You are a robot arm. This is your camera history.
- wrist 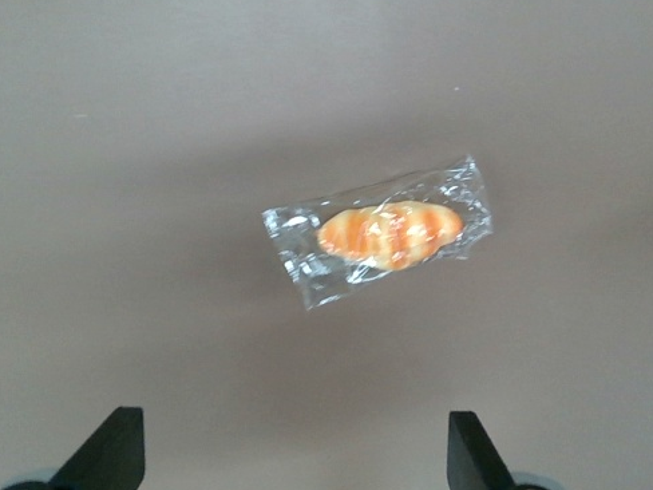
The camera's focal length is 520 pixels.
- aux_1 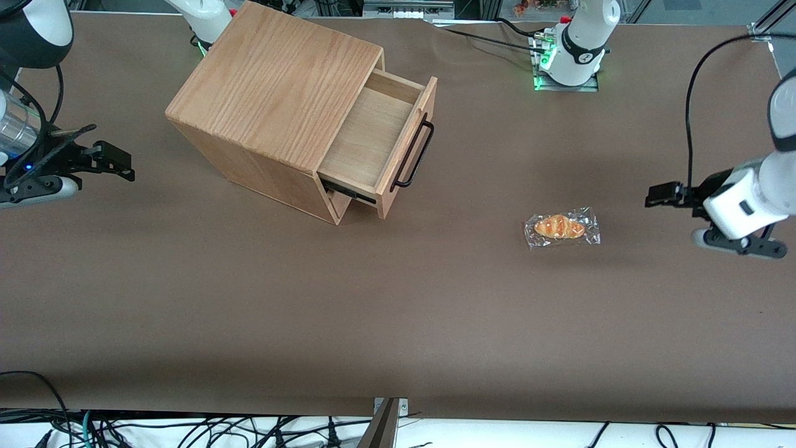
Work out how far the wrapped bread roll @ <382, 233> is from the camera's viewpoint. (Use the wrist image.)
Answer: 48.8 centimetres
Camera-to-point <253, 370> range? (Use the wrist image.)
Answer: 55.3 centimetres
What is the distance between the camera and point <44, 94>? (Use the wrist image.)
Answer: 44.9 centimetres
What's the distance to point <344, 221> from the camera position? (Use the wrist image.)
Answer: 49.6 centimetres
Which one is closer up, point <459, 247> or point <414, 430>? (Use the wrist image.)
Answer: point <459, 247>
